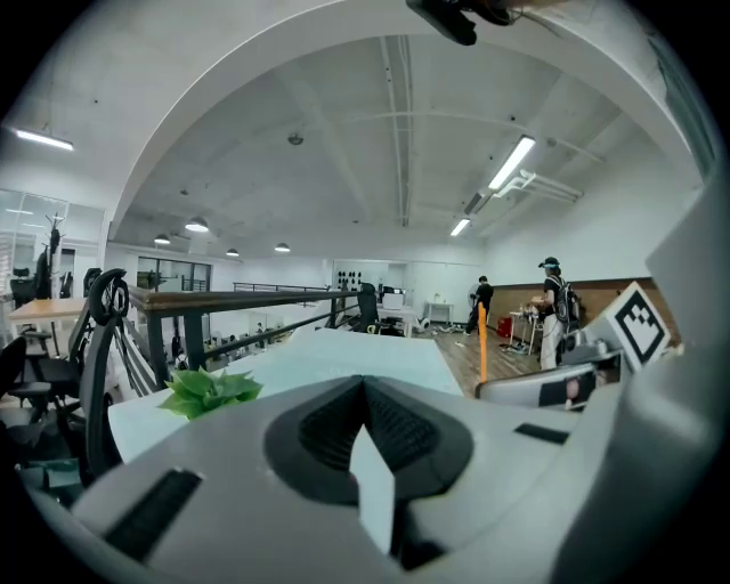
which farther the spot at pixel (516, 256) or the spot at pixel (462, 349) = spot at pixel (516, 256)
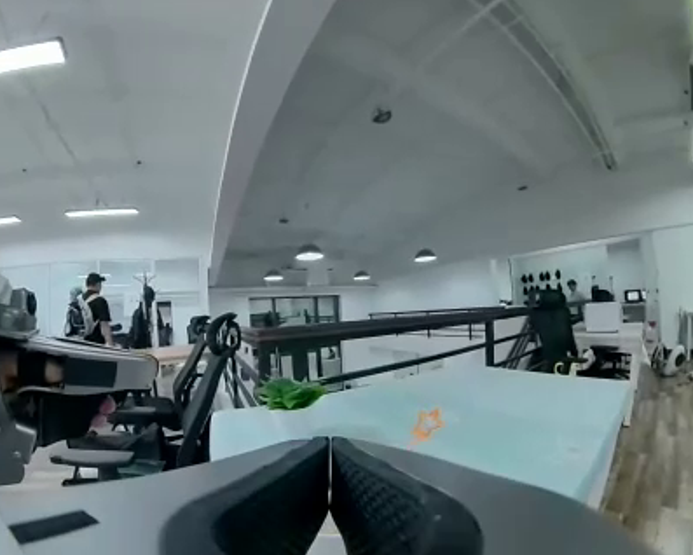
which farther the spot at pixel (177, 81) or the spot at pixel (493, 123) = spot at pixel (493, 123)
